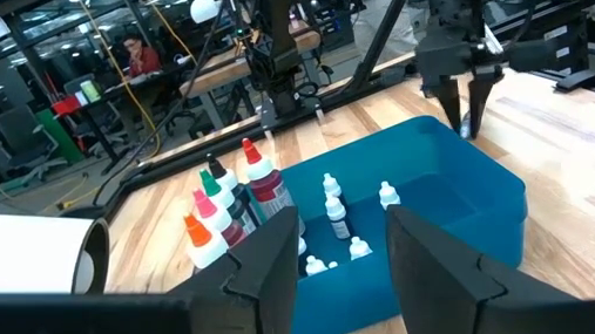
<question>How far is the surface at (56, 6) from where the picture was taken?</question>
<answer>Roughly 328.3 centimeters</answer>
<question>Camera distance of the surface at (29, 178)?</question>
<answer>Roughly 359.4 centimeters</answer>
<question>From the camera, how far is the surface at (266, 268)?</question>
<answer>Roughly 6.9 centimeters</answer>
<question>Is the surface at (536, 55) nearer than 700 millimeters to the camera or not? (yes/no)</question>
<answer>Yes</answer>
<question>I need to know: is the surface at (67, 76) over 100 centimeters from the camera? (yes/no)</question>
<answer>Yes</answer>
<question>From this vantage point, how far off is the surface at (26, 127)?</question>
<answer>Roughly 352.3 centimeters</answer>
